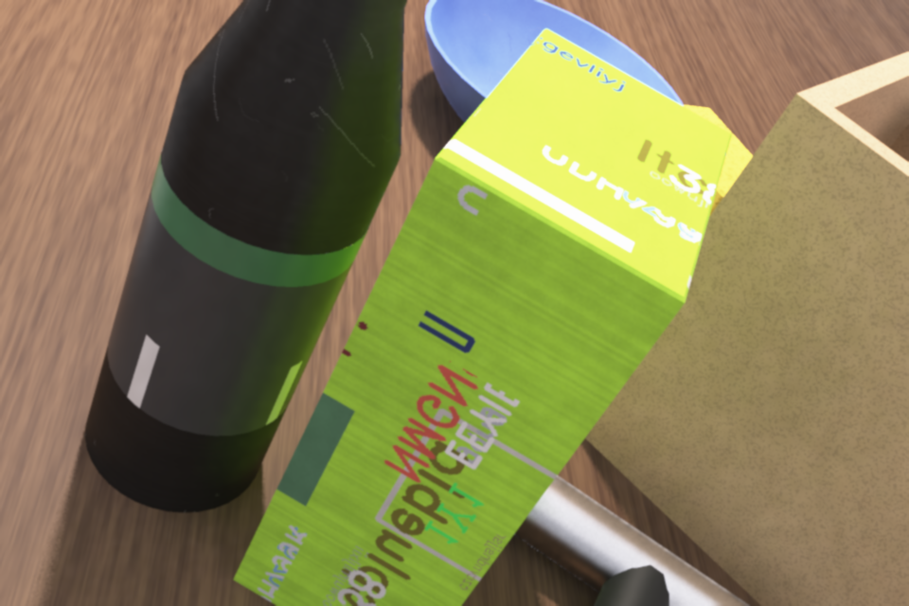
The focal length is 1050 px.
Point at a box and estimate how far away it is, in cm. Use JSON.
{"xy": [492, 334], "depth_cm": 24.7}
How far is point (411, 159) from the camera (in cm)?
55.0
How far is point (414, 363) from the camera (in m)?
0.259
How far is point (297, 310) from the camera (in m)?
0.288
